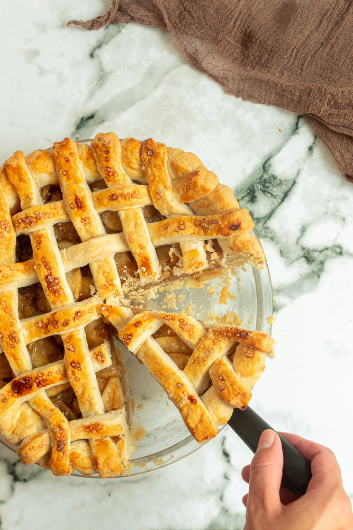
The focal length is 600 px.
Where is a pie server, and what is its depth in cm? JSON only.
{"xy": [290, 455], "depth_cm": 42.9}
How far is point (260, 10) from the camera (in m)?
0.537
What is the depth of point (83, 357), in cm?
43.5
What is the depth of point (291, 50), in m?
0.536
